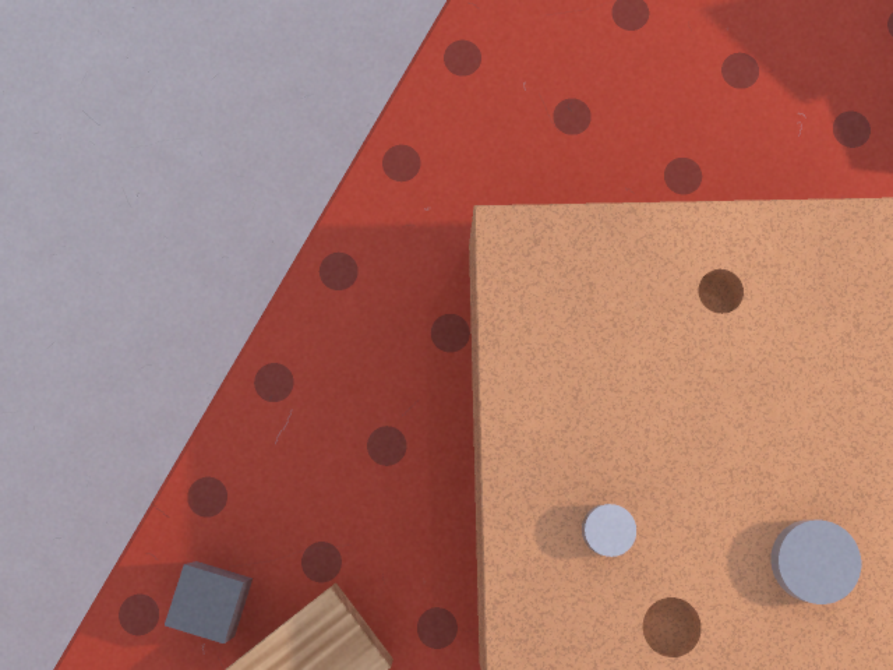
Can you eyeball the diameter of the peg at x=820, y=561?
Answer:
2.9 centimeters.
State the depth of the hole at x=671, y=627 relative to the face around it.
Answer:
1.2 centimeters.
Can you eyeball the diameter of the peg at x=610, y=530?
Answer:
1.8 centimeters.
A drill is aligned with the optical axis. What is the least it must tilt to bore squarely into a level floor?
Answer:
8 degrees.
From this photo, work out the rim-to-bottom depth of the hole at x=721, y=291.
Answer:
1.4 centimeters.
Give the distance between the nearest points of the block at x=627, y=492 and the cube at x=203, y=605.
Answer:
9.2 centimeters.
